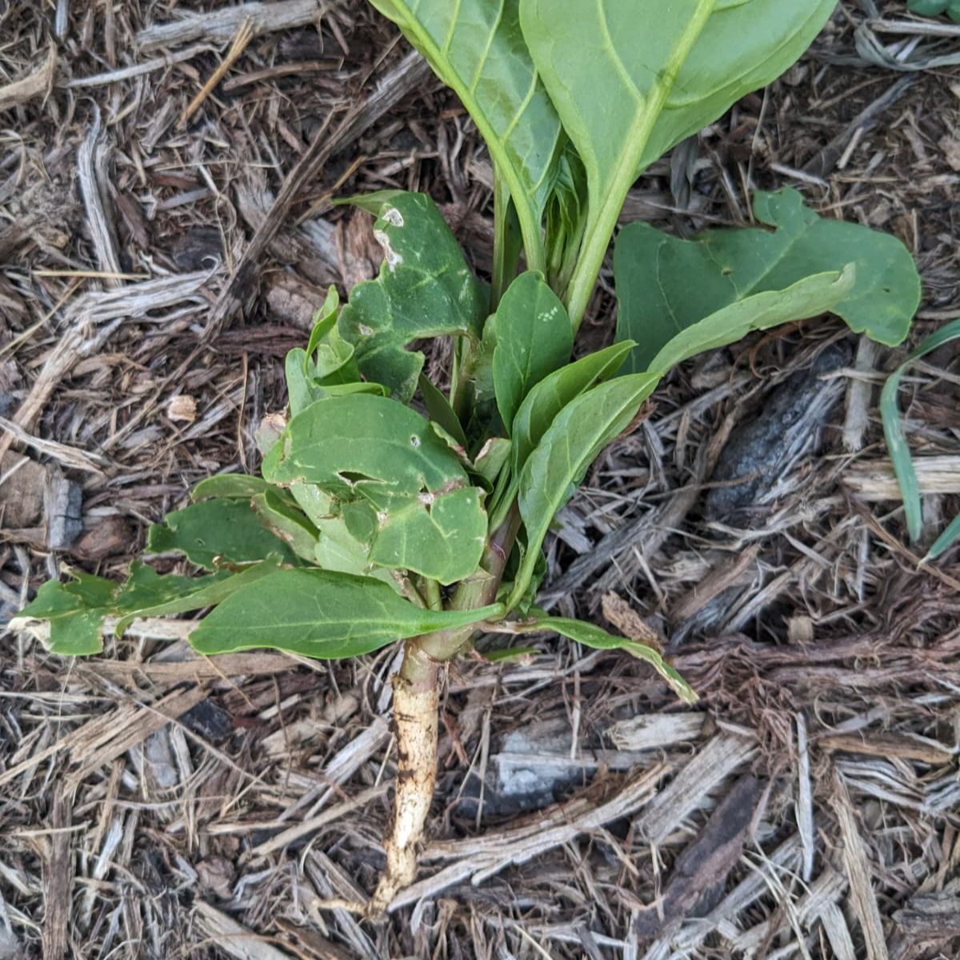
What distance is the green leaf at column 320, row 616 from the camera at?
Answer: 14.8 in.
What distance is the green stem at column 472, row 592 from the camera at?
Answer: 15.8 in.
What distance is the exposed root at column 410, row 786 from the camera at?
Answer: 17.3 in.
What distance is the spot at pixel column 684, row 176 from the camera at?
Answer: 17.8 in.
